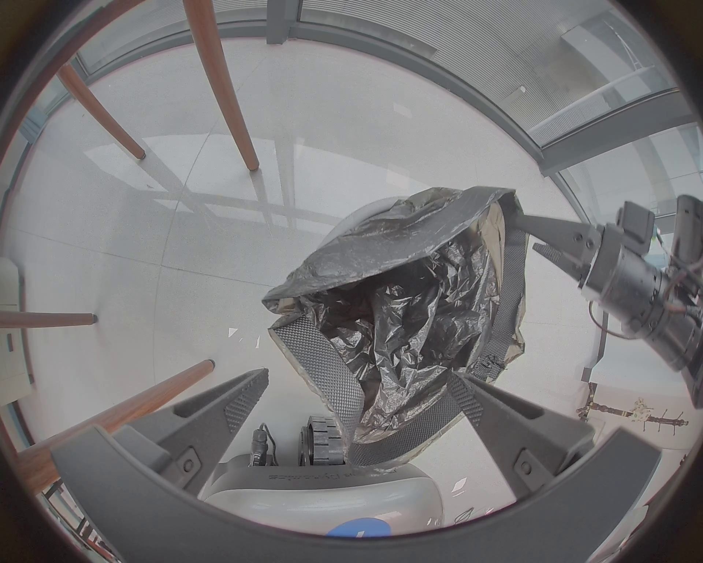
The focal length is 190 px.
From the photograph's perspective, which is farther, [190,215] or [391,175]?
[391,175]

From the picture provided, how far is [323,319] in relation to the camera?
150 mm

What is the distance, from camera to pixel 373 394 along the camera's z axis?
13.7 centimetres

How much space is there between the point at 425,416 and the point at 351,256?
17.2 cm

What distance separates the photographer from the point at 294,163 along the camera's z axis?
0.377m

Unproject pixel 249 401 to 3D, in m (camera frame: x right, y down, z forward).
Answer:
(-0.048, 0.057, 0.076)

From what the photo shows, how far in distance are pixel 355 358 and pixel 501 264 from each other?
18.9 cm

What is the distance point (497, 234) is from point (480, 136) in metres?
0.760

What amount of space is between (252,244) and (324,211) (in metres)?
0.164

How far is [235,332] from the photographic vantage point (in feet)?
1.097

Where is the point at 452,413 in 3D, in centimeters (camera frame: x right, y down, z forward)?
(10.4, 13.5, 15.7)

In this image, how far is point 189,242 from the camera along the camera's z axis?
315mm

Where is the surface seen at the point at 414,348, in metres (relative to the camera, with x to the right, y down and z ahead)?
(0.056, 0.059, 0.158)

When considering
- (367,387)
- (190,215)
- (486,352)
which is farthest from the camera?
(190,215)

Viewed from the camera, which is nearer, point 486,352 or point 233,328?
point 486,352

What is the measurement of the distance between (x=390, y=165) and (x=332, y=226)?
23.2 cm

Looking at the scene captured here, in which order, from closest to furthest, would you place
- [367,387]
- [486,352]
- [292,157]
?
1. [367,387]
2. [486,352]
3. [292,157]

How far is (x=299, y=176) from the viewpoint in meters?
0.380

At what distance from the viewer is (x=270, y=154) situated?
364mm

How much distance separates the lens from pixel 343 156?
407mm

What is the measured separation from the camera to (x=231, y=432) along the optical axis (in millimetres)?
59

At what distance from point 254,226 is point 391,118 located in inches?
19.55
